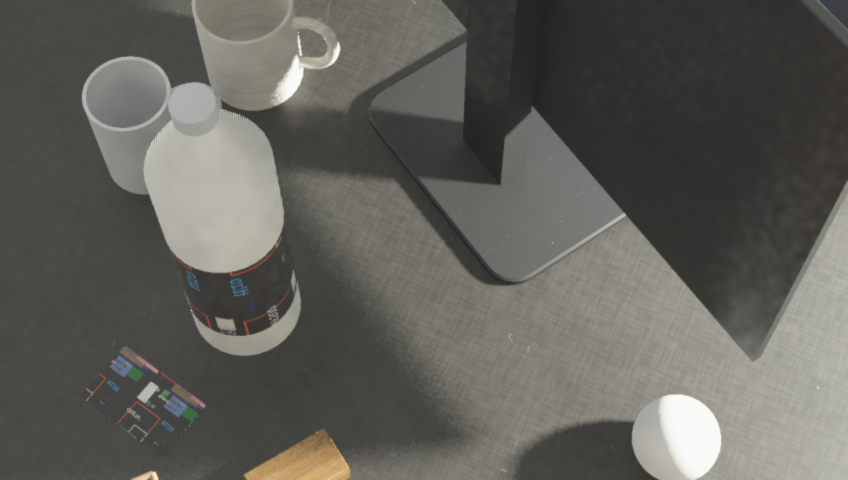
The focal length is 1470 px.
The distance from the camera to the monitor at (650, 125) is 99.5 centimetres.
Measured from the camera, the mug at (128, 105) is 124.3 centimetres away.
The ball at (676, 438) appears at a camera distance of 108.2 centimetres.
Point (110, 411) has a depth from the camera of 116.0 centimetres.
Point (707, 319) lies at roughly 119.5 centimetres from the camera.
